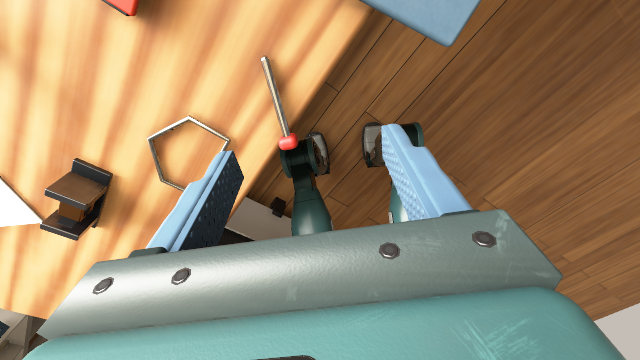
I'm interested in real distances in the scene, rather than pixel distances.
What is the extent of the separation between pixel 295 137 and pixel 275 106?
47 millimetres

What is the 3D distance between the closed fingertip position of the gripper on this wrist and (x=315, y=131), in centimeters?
102.6

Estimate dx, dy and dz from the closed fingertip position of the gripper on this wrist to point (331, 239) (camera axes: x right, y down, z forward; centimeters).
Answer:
(0.9, 3.1, -8.7)

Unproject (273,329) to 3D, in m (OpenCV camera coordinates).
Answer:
(-0.009, 0.028, 0.048)

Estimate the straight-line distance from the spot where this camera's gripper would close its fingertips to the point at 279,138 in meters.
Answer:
0.223

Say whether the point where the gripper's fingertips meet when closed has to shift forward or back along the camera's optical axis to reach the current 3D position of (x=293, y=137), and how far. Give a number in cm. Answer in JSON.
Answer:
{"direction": "forward", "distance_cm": 19.0}

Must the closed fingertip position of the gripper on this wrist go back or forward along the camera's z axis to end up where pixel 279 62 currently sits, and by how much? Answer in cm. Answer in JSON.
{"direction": "forward", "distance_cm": 15.6}

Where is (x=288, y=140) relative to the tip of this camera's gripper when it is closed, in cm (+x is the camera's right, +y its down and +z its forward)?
(-3.5, -3.6, 18.8)

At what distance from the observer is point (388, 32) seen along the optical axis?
0.940 meters

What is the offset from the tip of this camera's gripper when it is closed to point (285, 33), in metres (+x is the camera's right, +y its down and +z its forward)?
(-0.032, -0.148, 0.139)

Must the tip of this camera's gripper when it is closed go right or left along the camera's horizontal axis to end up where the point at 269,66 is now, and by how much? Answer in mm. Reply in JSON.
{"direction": "left", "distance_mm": 52}

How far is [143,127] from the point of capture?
13.84 inches

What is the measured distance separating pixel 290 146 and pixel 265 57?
0.357 feet

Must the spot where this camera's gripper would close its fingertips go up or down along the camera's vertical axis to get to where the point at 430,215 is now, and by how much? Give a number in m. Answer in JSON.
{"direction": "down", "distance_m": 0.027}

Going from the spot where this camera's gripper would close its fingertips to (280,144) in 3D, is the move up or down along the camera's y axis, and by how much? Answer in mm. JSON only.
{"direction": "up", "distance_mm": 31}

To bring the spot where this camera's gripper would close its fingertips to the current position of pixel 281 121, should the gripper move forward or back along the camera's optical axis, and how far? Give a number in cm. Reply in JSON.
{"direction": "forward", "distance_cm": 18.1}

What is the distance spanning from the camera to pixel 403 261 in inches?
2.21

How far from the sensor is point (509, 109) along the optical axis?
111.5cm

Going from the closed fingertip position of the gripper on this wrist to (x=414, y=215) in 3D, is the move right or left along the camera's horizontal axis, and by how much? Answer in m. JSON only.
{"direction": "right", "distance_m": 0.043}
